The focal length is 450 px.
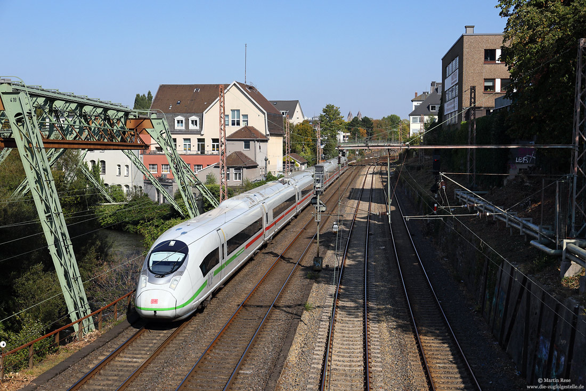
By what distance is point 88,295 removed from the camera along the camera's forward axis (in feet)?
73.0

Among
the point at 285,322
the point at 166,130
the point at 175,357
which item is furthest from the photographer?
the point at 166,130

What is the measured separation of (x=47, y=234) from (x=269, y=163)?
44.2 metres

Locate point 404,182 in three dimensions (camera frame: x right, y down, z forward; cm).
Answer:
(1295, -154, 5216)

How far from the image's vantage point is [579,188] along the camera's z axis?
52.7 feet

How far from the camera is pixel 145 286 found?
1428 cm

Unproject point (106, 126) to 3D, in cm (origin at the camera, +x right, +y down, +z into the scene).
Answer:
(-890, -330, 2142)

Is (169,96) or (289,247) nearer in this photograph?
(289,247)

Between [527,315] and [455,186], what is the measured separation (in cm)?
2118

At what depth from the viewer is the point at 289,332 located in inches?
570

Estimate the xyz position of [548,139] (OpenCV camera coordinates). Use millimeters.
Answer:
(10741, -2352, 18906)

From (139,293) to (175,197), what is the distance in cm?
2600

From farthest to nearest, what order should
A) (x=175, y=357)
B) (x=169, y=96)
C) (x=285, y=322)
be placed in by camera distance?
(x=169, y=96) > (x=285, y=322) > (x=175, y=357)

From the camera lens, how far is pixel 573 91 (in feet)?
54.3

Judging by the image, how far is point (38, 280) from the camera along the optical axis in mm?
18969

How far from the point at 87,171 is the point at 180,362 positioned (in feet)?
92.4

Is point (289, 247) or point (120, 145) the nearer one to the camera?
point (120, 145)

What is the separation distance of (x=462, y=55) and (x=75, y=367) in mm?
39177

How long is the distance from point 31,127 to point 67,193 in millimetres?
15323

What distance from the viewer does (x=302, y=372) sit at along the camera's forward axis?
1216 cm

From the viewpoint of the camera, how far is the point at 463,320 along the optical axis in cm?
1580

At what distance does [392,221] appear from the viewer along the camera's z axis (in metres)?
34.4

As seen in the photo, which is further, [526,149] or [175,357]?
[526,149]
